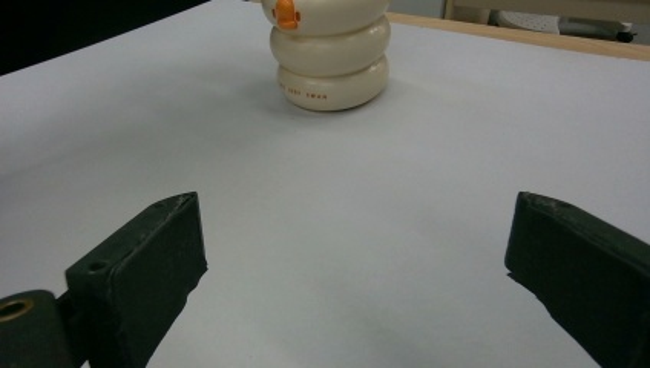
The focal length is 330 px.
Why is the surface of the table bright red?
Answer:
It is not red; it is white or pale grey.
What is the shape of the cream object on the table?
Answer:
Stacked, rounded rings
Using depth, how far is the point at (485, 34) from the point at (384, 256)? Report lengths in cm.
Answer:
The distance of the point at (485, 34) from the point at (384, 256) is about 35.9 centimetres.
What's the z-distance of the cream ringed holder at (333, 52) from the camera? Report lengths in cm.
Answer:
The cream ringed holder at (333, 52) sits 25.3 centimetres from the camera.
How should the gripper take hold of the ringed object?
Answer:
Grasp it gently around its sides.
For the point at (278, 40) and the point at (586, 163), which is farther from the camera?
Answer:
Of the point at (278, 40) and the point at (586, 163), the more distant from the viewpoint is the point at (278, 40).
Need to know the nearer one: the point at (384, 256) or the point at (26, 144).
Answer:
Measured from the camera, the closer of the point at (384, 256) and the point at (26, 144) is the point at (384, 256).
